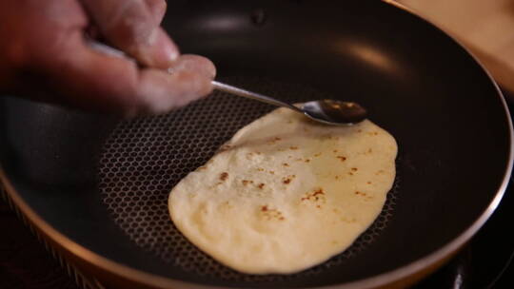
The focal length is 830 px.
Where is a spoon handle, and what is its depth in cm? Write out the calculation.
Location: (252, 95)
Edge pixels: (212, 84), (303, 111)
Apparent size = sqrt((303 - 212)^2 + (111 - 84)^2) = 95 px
Actual size: about 5.0 cm
Distance = focal length * actual size / apparent size = 830 * 5.0 / 95 = 43.7 cm
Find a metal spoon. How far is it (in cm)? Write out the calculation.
Location: (309, 107)
Edge pixels: (212, 85), (365, 117)
Apparent size = sqrt((365 - 212)^2 + (117 - 85)^2) = 156 px
Actual size: about 9.4 cm
Distance = focal length * actual size / apparent size = 830 * 9.4 / 156 = 50.0 cm
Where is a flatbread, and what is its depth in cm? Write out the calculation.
Location: (286, 192)
Edge pixels: (178, 228), (395, 156)
Apparent size = sqrt((395 - 178)^2 + (228 - 156)^2) = 229 px
Actual size: about 12.4 cm
Distance = focal length * actual size / apparent size = 830 * 12.4 / 229 = 44.9 cm
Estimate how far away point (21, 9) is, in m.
0.366
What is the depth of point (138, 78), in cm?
37.9
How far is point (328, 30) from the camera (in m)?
0.556
